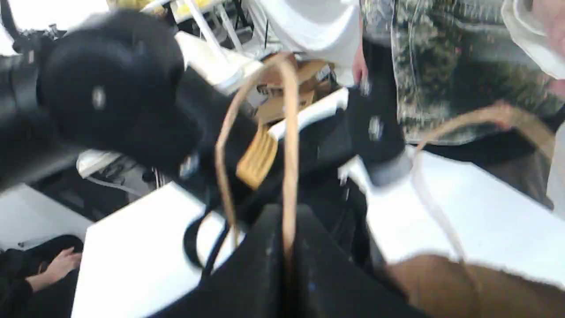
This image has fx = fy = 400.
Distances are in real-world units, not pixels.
Between point (337, 250) and point (179, 160), the distance is 17.2 centimetres.
Looking through the camera, point (337, 250) is about 8.8 centimetres away.
The distance between the lens and point (423, 173) is 67.6 centimetres.
From the lens, point (87, 302) is about 73.7 centimetres away.
Seen from the camera, point (179, 160) lies at a depth of 24.3 centimetres.
Of the pair point (440, 116) and point (202, 299), the one farther out is point (440, 116).
Along the camera's viewing axis, point (378, 48) is 66.8 centimetres out.
The Euclidean distance from point (378, 48) to point (202, 299) measures 64.8 centimetres.
